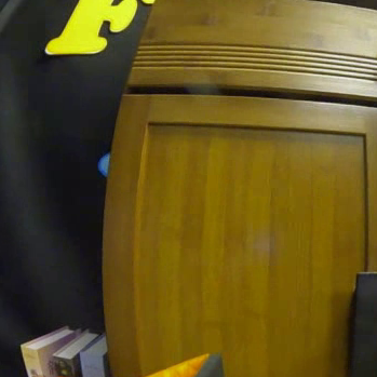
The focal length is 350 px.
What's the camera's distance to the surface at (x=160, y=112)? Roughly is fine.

335 mm

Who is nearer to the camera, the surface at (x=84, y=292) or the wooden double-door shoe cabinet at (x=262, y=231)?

the wooden double-door shoe cabinet at (x=262, y=231)

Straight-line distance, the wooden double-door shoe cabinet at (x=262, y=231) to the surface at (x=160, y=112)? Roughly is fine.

163 mm

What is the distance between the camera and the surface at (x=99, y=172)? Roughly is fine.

796 mm

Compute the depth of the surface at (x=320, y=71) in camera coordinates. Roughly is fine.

320 mm

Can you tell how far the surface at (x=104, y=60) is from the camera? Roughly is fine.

842 mm

